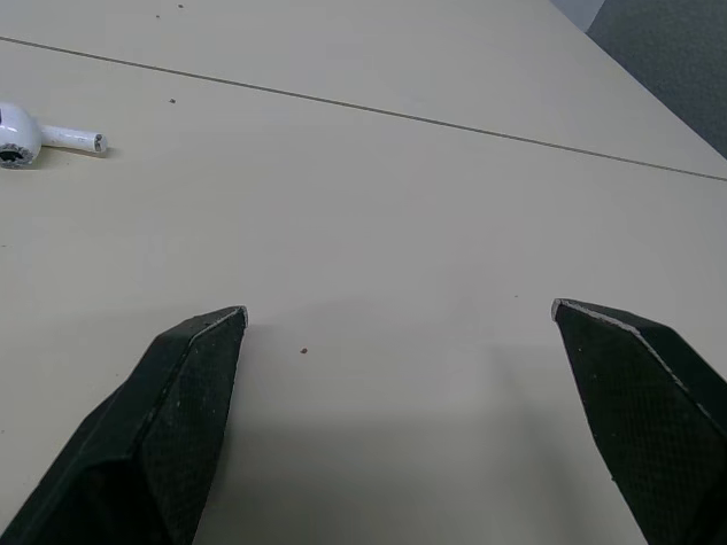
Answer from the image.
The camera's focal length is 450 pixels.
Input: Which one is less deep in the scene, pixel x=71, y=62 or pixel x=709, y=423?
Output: pixel x=709, y=423
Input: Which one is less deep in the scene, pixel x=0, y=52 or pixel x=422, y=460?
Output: pixel x=422, y=460
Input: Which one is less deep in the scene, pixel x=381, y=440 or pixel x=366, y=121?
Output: pixel x=381, y=440
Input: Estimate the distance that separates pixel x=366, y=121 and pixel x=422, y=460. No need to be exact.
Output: ~15 centimeters
